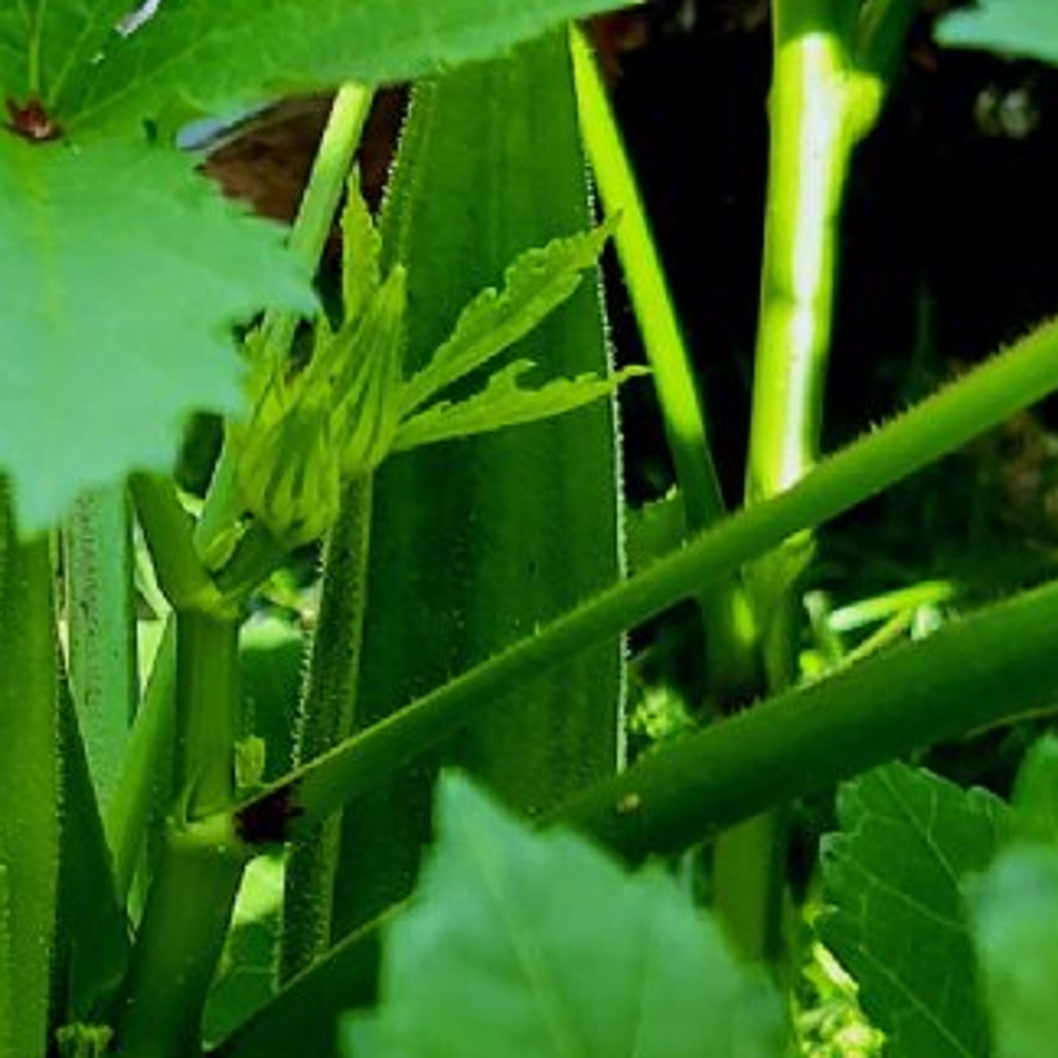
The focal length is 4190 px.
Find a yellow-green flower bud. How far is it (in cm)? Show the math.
Position in the image: (292, 465)
Edge pixels: (292, 386), (292, 543)
Span in the image = 543 − 386 = 157 px
True span ≈ 1.8 cm
Depth = focal length × true span ÷ span in the image = 4190 × 1.8 ÷ 157 = 48.0 cm
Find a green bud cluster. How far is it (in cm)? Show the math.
Position in the image: (324, 400)
Edge pixels: (275, 537), (364, 204)
Span in the image = √((364 − 275)² + (537 − 204)²) = 345 px
True span ≈ 3.9 cm
Depth = focal length × true span ÷ span in the image = 4190 × 3.9 ÷ 345 = 47.4 cm
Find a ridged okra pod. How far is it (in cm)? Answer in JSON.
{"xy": [514, 481], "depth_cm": 58.7}
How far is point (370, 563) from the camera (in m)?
0.584
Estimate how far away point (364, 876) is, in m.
0.577
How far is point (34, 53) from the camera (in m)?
0.425
